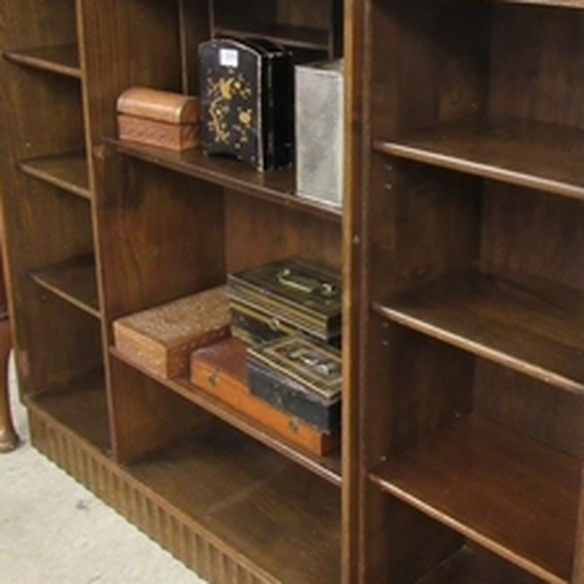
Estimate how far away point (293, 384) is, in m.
1.623
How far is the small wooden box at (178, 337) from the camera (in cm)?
189.2
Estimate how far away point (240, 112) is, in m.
1.589
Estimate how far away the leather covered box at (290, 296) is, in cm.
173.5
